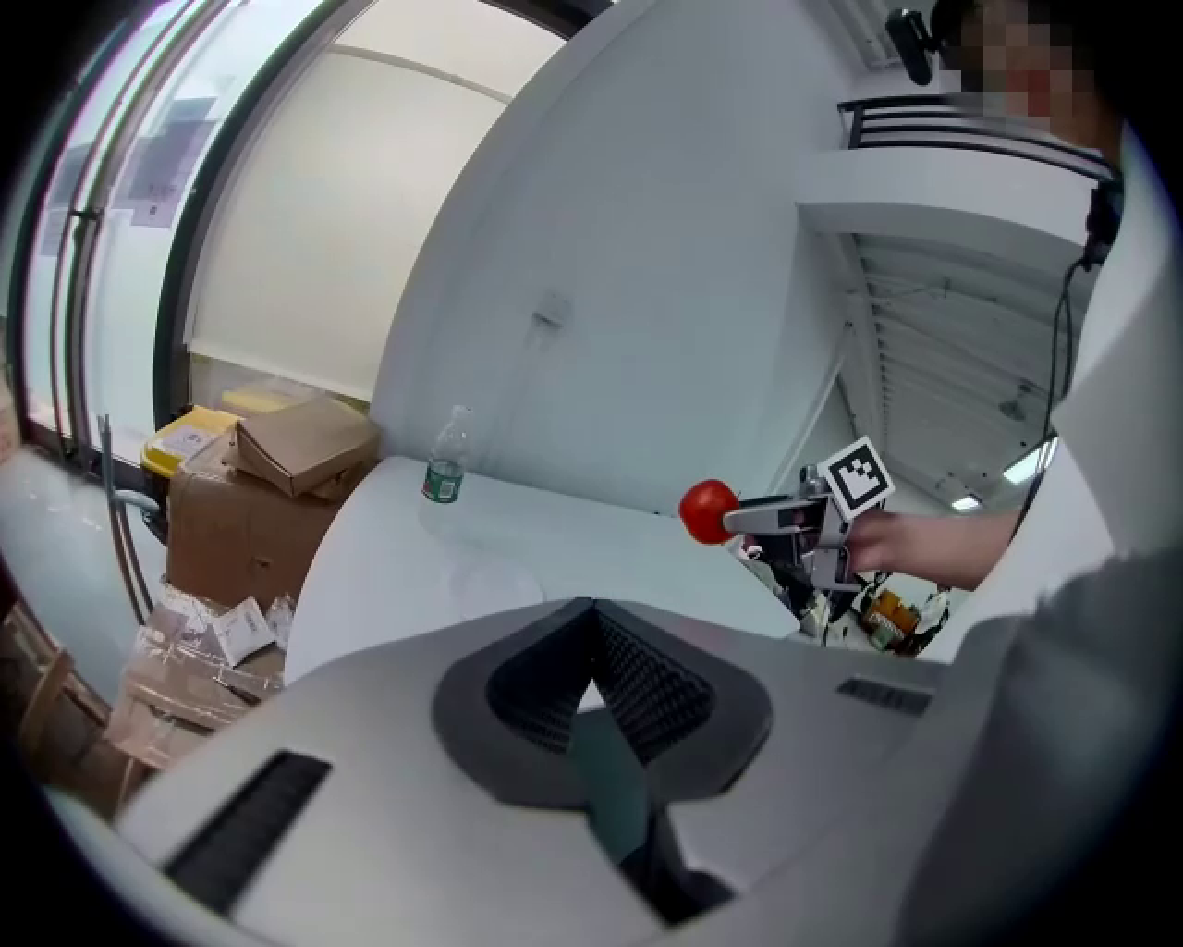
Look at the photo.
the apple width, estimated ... 6.1 cm
